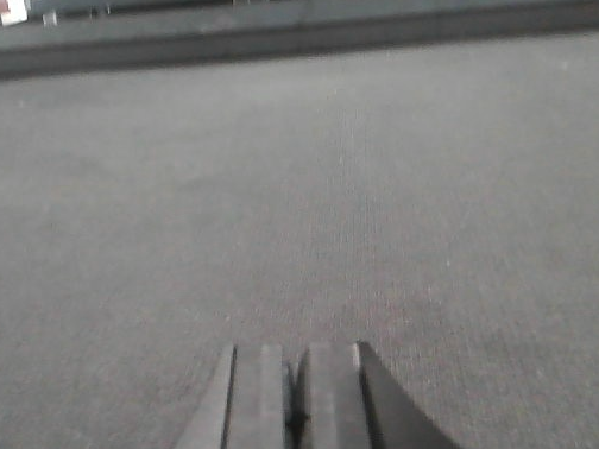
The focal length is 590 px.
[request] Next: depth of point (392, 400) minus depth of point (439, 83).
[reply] -590 mm
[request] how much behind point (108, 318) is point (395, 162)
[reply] 157 mm
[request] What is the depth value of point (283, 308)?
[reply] 342 mm
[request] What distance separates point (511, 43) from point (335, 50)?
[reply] 241 mm
